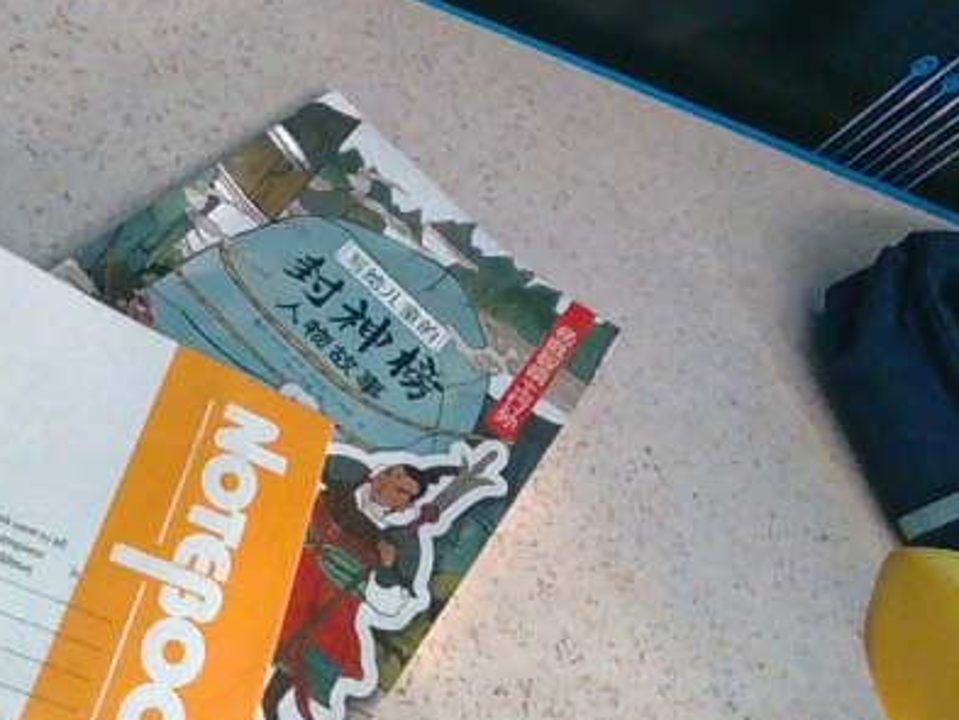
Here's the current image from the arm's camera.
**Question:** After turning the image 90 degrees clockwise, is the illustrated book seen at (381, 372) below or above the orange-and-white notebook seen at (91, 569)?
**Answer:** below

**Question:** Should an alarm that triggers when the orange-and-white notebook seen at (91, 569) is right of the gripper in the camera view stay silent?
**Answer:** yes

